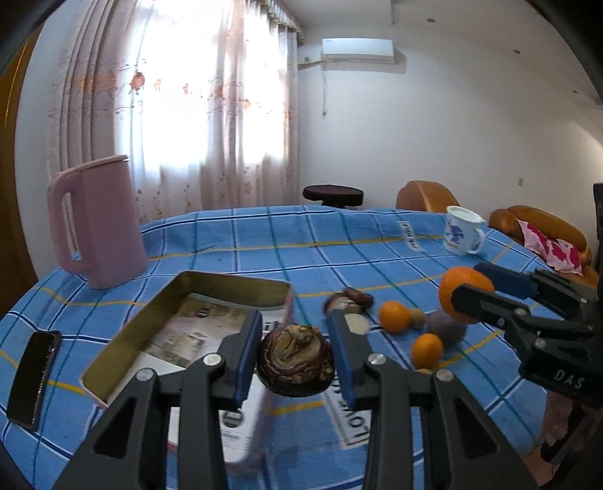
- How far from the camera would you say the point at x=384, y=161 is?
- About 226.5 cm.
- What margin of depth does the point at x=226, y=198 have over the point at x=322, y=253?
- 98.8 cm.
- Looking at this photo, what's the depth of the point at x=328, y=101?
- The point at x=328, y=101 sits about 217.2 cm away.
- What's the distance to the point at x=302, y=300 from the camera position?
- I'd say 30.1 cm.
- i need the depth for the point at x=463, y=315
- Looks like 11.7 cm.
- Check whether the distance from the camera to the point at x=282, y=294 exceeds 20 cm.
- Yes.
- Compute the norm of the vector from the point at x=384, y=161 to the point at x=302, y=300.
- 246.7 cm
